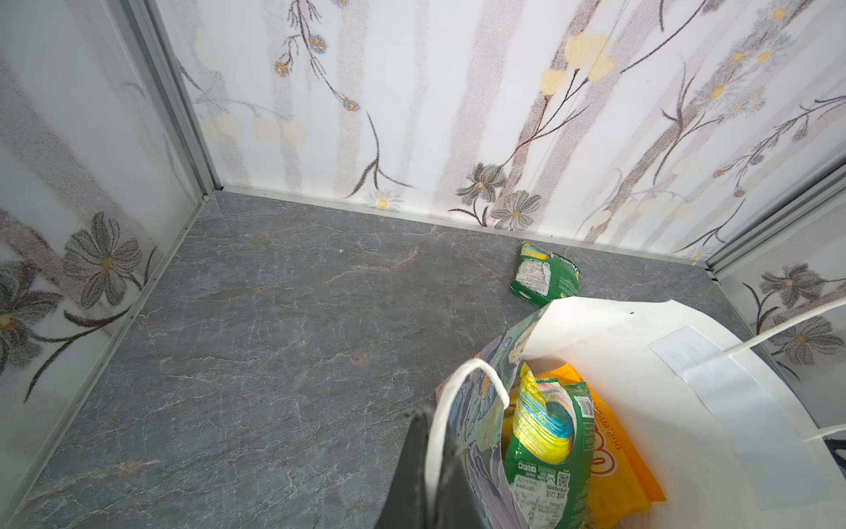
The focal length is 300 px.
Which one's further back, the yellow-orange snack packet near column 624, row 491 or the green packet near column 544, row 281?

The green packet.

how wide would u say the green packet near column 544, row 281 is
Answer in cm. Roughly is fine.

12 centimeters.

